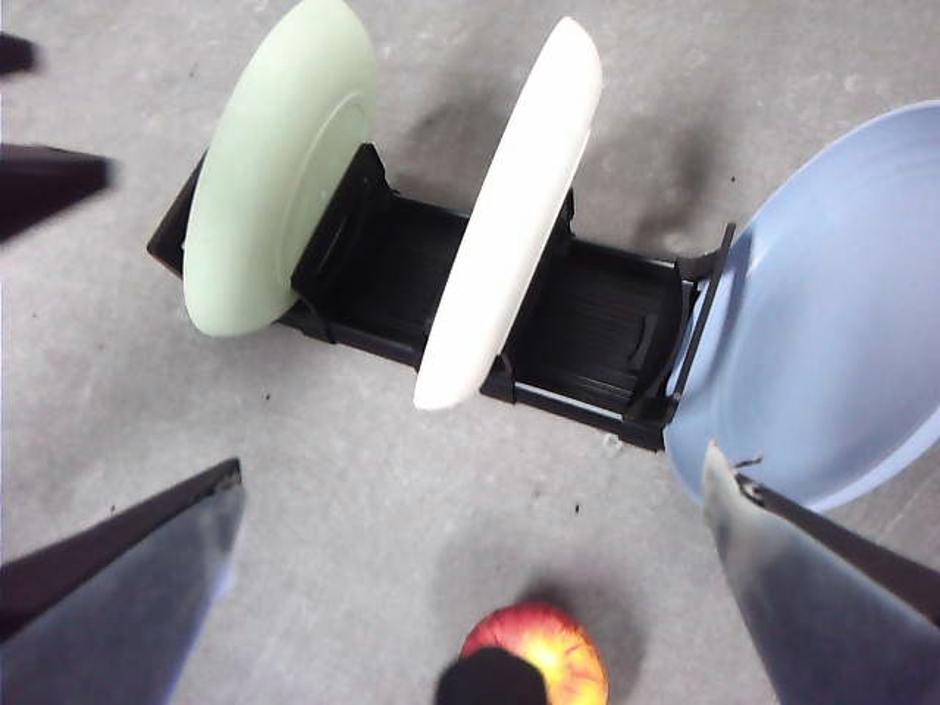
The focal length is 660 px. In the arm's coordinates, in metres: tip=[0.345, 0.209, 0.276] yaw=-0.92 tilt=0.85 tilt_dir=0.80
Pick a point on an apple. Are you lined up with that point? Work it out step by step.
Apple: at (558, 648)
Spot straight below the gripper: (558, 608)
Error right in the picture: about 0.002 m
Error up in the picture: about -0.022 m
Picture right, in the arm's axes = (cos(yaw), sin(yaw)) = (cos(-0.92), sin(-0.92)) = (0.606, -0.796)
Picture up, in the arm's axes = (-sin(yaw), cos(yaw)) = (0.796, 0.606)
Move = error right * picture right + error up * picture up = 0.002 * (0.606, -0.796) + (-0.022) * (0.796, 0.606) = (-0.016, -0.015) m
Goal = tip + move = (0.345, 0.209) + (-0.016, -0.015) = (0.329, 0.194) m
Distance to move = sqrt((-0.016)^2 + (-0.015)^2) = 0.022 m
Lined up (within 0.02 m)? 0.022 >= 0.02, so no
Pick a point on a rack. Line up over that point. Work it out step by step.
Rack: at (395, 278)
Spot straight below the gripper: (558, 608)
Error right in the picture: about -0.097 m
Error up in the picture: about 0.207 m
Picture right, in the arm's axes = (cos(yaw), sin(yaw)) = (cos(-0.92), sin(-0.92)) = (0.606, -0.796)
Picture up, in the arm's axes = (-sin(yaw), cos(yaw)) = (0.796, 0.606)
Move = error right * picture right + error up * picture up = -0.097 * (0.606, -0.796) + 0.207 * (0.796, 0.606) = (0.106, 0.203) m
Goal = tip + move = (0.345, 0.209) + (0.106, 0.203) = (0.451, 0.412) m
Distance to move = sqrt(0.106^2 + 0.203^2) = 0.229 m
Already lined up (within 0.02 m)? 0.229 >= 0.02, so no
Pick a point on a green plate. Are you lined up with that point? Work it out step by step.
Green plate: at (278, 162)
Spot straight below the gripper: (558, 608)
Error right in the picture: about -0.111 m
Error up in the picture: about 0.180 m
Picture right, in the arm's axes = (cos(yaw), sin(yaw)) = (cos(-0.92), sin(-0.92)) = (0.606, -0.796)
Picture up, in the arm's axes = (-sin(yaw), cos(yaw)) = (0.796, 0.606)
Move = error right * picture right + error up * picture up = -0.111 * (0.606, -0.796) + 0.180 * (0.796, 0.606) = (0.076, 0.197) m
Goal = tip + move = (0.345, 0.209) + (0.076, 0.197) = (0.421, 0.406) m
Distance to move = sqrt(0.076^2 + 0.197^2) = 0.211 m
Lined up (within 0.02 m)? 0.211 >= 0.02, so no
